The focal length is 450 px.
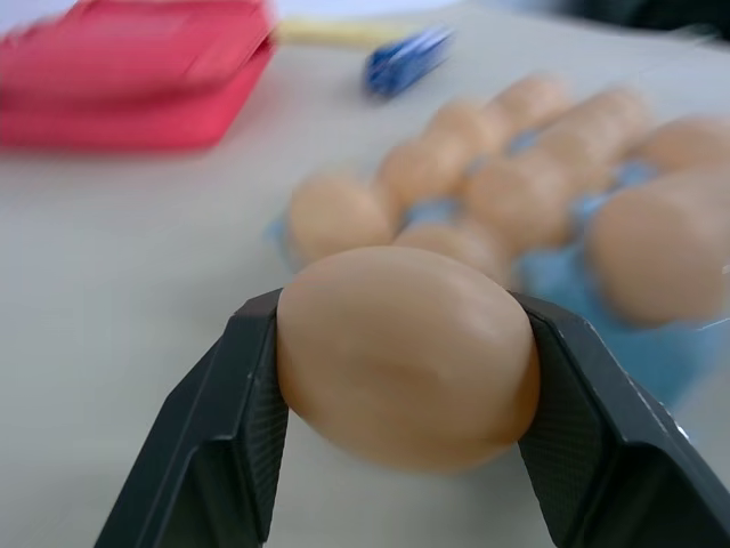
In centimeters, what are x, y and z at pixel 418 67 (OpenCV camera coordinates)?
(4.8, -18.3, 39.5)

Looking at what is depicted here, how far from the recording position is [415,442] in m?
0.071

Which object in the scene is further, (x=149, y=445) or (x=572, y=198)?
(x=572, y=198)

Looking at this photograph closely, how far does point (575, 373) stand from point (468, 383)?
1.6 centimetres

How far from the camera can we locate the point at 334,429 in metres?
0.075

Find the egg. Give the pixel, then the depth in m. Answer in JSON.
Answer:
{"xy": [406, 354], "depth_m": 0.070}

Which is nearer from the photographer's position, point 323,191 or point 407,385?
point 407,385

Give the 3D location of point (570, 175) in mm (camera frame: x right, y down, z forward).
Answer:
(87, -42, 186)

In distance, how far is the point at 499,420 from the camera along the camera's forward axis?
0.071 metres

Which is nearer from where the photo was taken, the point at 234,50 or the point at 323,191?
the point at 323,191

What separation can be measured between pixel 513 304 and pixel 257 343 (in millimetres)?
45

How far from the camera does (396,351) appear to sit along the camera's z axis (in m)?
0.070

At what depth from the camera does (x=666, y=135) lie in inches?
8.08

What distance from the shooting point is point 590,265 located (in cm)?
14.8

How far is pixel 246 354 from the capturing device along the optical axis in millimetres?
69

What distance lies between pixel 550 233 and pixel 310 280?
105mm

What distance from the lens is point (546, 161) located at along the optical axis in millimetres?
193
